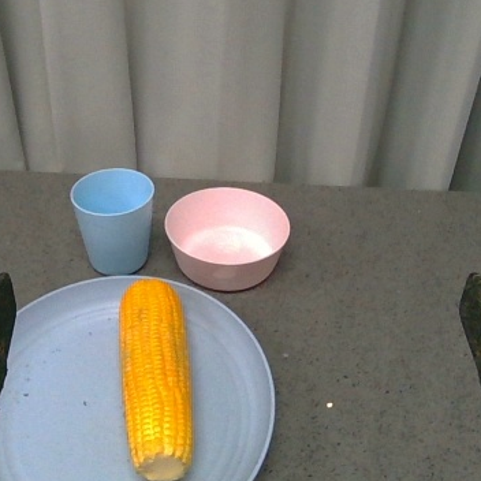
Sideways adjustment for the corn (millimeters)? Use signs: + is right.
-27
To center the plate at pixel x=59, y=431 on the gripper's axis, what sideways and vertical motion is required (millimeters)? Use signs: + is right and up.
[-97, -289]
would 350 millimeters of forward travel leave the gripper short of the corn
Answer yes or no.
no
